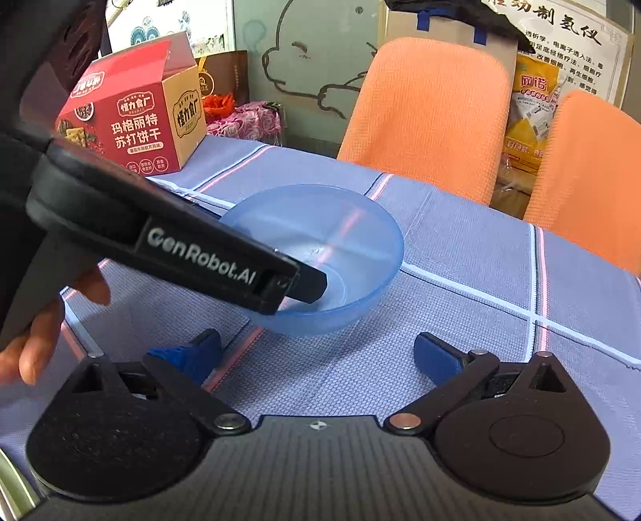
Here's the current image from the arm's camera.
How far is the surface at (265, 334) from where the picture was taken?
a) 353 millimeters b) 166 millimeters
b) 166 millimeters
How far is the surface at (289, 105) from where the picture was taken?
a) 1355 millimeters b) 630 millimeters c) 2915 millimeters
a) 1355 millimeters
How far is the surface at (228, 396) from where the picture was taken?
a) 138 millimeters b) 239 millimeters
a) 138 millimeters
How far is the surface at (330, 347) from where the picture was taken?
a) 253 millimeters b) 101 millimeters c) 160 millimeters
c) 160 millimeters
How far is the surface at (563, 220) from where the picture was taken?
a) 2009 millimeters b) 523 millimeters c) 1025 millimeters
b) 523 millimeters
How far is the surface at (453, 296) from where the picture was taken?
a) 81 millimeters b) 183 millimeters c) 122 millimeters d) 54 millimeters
b) 183 millimeters
